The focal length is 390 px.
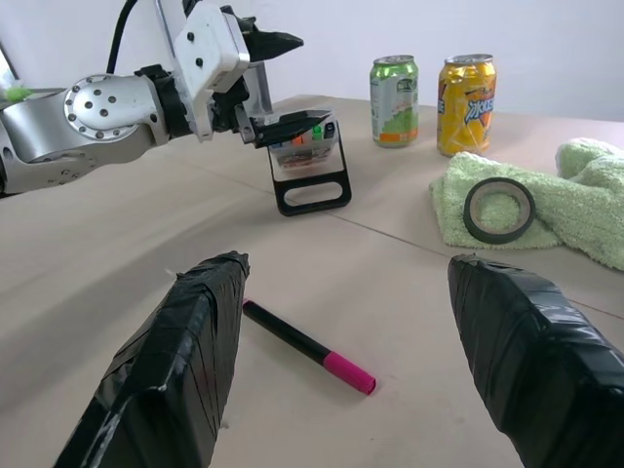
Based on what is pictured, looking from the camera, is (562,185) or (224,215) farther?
(224,215)

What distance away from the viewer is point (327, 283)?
30.3 centimetres

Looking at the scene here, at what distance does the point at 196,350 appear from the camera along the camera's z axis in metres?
0.063

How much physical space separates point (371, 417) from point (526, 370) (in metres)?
0.158

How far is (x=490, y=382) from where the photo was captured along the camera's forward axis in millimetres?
76

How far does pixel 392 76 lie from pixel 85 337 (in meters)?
0.432

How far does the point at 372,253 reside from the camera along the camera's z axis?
0.330 meters

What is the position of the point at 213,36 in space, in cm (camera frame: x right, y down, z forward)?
(-6.1, -12.8, 24.8)

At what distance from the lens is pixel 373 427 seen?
0.199 meters

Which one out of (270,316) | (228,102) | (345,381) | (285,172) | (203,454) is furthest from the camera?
(285,172)

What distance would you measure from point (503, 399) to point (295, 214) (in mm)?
334

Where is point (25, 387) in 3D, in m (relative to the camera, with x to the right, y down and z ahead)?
(-0.189, 0.103, 0.256)

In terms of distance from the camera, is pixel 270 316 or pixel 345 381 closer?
pixel 345 381

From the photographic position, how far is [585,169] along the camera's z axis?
31.2cm

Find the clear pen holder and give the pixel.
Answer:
(304, 157)

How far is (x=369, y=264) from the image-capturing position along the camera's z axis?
317 millimetres

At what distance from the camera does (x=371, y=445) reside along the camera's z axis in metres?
0.191

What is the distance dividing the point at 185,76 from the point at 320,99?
59.4cm
